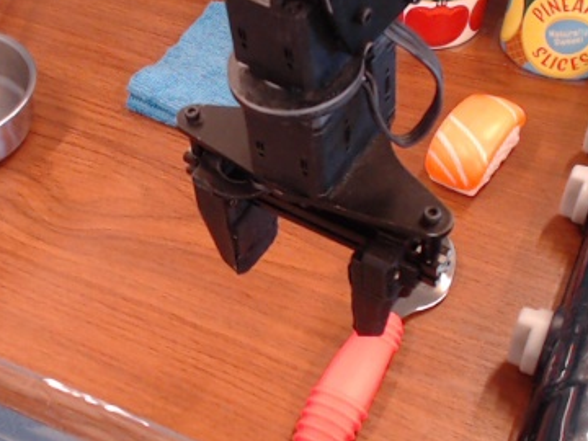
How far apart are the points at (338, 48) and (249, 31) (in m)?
0.03
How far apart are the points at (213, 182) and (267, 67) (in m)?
0.07
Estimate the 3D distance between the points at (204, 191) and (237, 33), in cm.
8.2
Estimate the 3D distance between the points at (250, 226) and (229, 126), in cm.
4.6
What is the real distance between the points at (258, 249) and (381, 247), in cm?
7.5
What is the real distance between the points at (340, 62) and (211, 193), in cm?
8.3
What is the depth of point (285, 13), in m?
0.26
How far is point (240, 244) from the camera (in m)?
0.36
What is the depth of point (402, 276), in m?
0.32
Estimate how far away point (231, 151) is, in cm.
33.0
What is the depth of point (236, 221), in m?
0.35
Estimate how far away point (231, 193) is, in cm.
34.3
